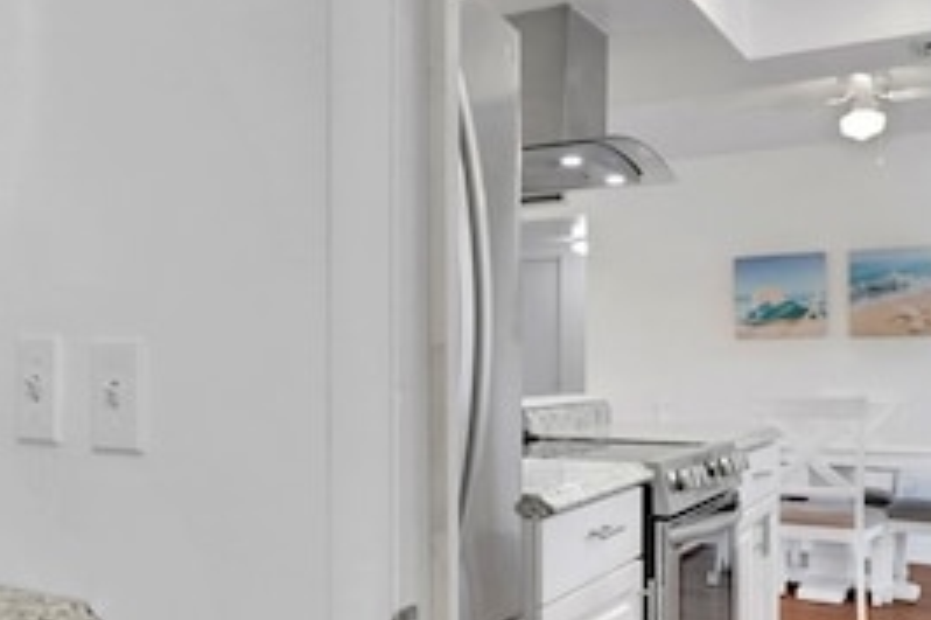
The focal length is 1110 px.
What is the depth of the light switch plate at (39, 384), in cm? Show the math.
Edge pixels: (39, 336), (39, 445)
Real span: about 11.8 cm
Apparent span = 445 - 336 = 109 px
Depth = focal length * real span / apparent span = 1110 * 11.8 / 109 = 120.2 cm
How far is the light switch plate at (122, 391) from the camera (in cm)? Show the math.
Edge pixels: (119, 341), (119, 454)
Real span: about 11.6 cm
Apparent span = 454 - 341 = 113 px
Depth = focal length * real span / apparent span = 1110 * 11.6 / 113 = 113.9 cm
